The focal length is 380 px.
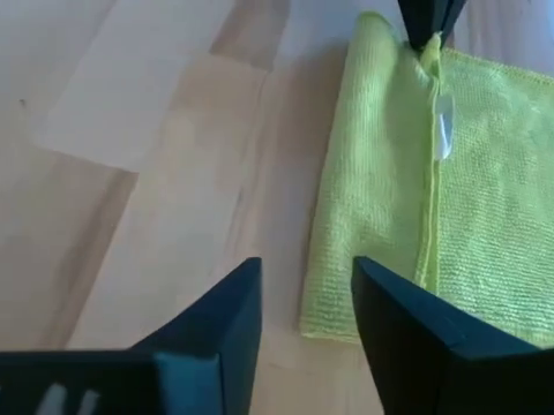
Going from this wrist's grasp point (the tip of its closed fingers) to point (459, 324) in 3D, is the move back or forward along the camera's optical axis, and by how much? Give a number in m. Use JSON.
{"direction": "back", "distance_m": 0.043}

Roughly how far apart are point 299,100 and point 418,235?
8.2 cm

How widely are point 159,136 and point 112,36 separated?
0.061 m

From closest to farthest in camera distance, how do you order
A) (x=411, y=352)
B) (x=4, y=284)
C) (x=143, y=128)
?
(x=411, y=352)
(x=4, y=284)
(x=143, y=128)

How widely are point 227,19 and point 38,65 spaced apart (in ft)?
0.301

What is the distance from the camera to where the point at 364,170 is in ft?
0.521

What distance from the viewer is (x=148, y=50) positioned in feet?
0.572

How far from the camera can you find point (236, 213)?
0.486 feet

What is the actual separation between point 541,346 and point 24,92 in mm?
234

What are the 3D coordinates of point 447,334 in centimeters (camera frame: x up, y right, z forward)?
(-2.1, 2.8, 6.2)

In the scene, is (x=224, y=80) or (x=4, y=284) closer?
(x=4, y=284)

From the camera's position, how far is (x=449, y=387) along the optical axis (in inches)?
2.27

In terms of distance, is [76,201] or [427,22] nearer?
[76,201]

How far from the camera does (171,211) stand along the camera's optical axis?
0.144 meters

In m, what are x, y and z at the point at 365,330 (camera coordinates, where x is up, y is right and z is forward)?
(-0.030, 0.022, 0.093)

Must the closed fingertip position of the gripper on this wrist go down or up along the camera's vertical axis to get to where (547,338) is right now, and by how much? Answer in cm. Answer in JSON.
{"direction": "down", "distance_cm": 3.3}

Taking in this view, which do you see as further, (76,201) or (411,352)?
(76,201)

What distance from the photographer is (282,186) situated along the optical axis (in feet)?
0.515

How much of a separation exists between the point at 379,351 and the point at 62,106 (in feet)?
0.499

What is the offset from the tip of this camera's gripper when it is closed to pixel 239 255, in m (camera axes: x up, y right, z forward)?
(0.001, -0.023, 0.032)

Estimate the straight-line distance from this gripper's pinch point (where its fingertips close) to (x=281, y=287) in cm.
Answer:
3.3

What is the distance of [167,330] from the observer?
0.063 m

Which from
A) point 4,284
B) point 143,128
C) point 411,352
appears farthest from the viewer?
point 143,128

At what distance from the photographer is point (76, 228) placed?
135mm

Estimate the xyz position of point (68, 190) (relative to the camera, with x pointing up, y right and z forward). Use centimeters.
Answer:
(0.6, -7.9, 14.0)

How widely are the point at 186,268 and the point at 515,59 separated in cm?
21.9

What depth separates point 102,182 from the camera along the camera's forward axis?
0.472 ft
